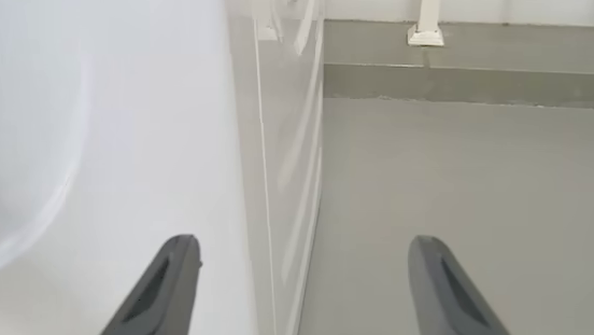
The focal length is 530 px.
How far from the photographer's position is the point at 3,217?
1.121ft

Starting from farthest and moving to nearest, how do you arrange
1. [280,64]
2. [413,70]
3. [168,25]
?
[413,70]
[280,64]
[168,25]

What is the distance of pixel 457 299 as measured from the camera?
0.291 feet

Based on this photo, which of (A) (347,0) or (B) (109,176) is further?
(A) (347,0)

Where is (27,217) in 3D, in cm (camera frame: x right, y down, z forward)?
(-17.5, 3.2, 33.3)

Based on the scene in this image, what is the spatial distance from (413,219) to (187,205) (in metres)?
0.558

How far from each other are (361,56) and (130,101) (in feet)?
3.082

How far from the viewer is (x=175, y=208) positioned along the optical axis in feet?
0.972

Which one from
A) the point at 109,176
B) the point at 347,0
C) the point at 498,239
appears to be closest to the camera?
the point at 109,176

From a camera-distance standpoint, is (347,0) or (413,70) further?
(347,0)

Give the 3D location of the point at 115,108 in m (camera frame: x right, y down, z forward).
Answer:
(-0.092, -0.030, 0.265)

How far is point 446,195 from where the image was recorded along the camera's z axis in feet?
2.782

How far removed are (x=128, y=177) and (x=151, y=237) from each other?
1.73 inches

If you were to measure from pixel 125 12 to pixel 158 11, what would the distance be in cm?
1.5

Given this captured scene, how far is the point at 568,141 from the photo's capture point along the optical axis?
97.4 centimetres

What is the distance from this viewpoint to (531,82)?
1071 mm

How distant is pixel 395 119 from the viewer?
1.065 meters

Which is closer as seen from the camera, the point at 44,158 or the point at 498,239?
the point at 44,158

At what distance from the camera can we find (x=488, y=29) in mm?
1259

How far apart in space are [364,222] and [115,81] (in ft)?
1.912

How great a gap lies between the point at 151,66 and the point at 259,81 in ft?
0.235

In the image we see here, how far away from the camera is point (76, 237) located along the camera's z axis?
0.320 m

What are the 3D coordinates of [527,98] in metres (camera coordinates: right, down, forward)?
(0.465, -0.139, 1.088)
